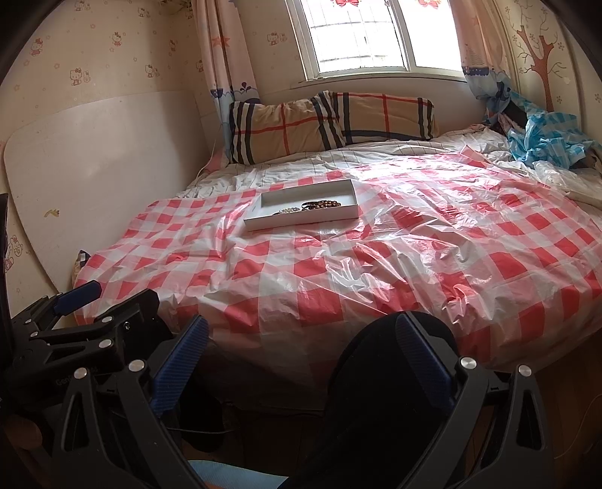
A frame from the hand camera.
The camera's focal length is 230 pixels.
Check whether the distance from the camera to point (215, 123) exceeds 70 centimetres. yes
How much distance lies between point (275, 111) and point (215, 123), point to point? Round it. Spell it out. fifty centimetres
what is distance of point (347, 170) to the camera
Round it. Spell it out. eighty-three centimetres
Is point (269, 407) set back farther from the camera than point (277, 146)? no
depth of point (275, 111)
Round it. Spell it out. one hundred thirteen centimetres
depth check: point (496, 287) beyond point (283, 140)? no
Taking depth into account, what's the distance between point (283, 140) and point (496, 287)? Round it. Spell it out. one hundred seventeen centimetres
